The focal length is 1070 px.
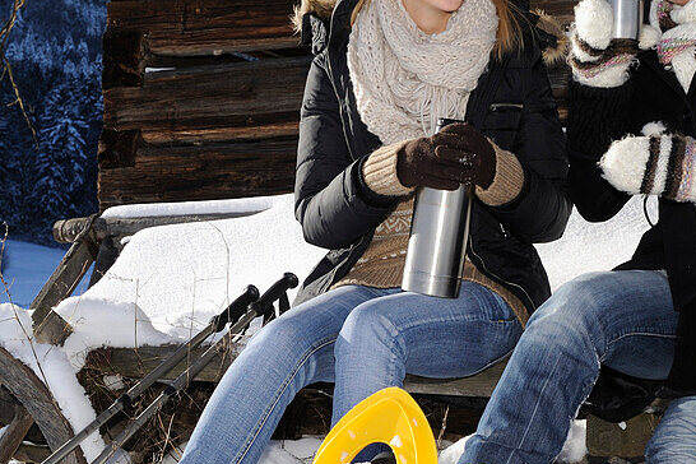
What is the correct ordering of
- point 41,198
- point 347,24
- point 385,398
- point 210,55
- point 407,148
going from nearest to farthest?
1. point 385,398
2. point 407,148
3. point 347,24
4. point 210,55
5. point 41,198

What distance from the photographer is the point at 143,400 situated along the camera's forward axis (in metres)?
3.81

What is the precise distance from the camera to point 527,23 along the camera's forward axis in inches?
122

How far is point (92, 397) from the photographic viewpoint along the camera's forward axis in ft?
13.1

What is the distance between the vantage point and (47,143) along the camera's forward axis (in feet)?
134

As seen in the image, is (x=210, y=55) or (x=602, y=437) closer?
(x=602, y=437)

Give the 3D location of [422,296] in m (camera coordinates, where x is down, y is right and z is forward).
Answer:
(0.16, 0.19, 2.69)

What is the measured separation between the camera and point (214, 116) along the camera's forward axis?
5923mm

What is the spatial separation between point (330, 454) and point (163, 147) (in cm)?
430

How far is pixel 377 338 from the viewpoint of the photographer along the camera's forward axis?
2.53 m

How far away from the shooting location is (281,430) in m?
3.82

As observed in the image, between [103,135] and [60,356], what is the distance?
2602 mm

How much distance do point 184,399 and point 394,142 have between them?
57.7 inches

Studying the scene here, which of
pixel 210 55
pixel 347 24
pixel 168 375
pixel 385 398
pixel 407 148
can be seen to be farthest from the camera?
pixel 210 55

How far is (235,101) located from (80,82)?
4207 centimetres

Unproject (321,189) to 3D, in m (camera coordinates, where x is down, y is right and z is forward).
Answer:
(-0.12, -0.07, 3.03)

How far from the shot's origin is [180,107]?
237 inches

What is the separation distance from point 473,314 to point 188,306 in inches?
79.5

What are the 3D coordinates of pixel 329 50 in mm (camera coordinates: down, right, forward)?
(-523, -52, 3117)

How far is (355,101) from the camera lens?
3.07m

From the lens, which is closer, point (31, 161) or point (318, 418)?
point (318, 418)

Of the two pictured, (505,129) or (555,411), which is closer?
(555,411)

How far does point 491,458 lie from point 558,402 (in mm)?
200
